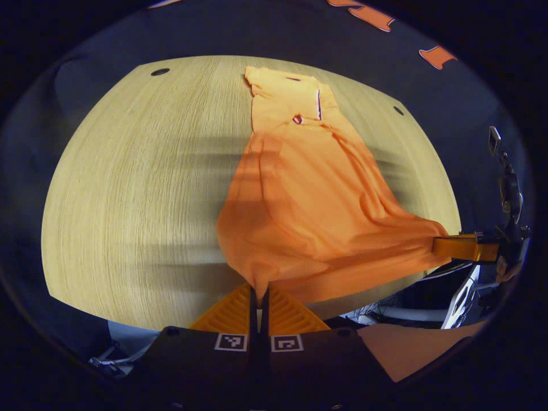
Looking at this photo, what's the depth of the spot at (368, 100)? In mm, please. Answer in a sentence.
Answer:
The camera is separated from the spot at (368, 100) by 472 mm.
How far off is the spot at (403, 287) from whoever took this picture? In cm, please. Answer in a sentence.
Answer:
The z-distance from the camera to the spot at (403, 287) is 24.9 cm.
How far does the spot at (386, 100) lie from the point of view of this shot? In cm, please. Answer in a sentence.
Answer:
Measured from the camera, the spot at (386, 100) is 54.2 cm away.
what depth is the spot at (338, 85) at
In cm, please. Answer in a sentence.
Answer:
From the lens, the spot at (338, 85) is about 45.9 cm away.
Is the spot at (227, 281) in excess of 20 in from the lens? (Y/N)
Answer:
N
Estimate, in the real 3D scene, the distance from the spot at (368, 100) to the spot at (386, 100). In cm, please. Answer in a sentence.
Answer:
From the spot at (368, 100) to the spot at (386, 100) it is 19.3 cm.
